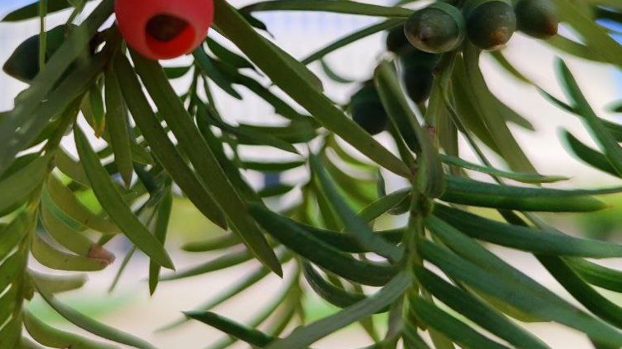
Work out how far the small round bud at (489,20) is from the camera's viewpoint. Measure in cm. Roughly is fine. -> 13
Along the viewing direction, how far away is the flat green leaf at (203,158) (cm)? Roughly is fine. -> 12
Could you tell me how far apart the spot at (458,21) and the green seed cone at (30,54) really are (cm)? Roughly is fine. -> 4
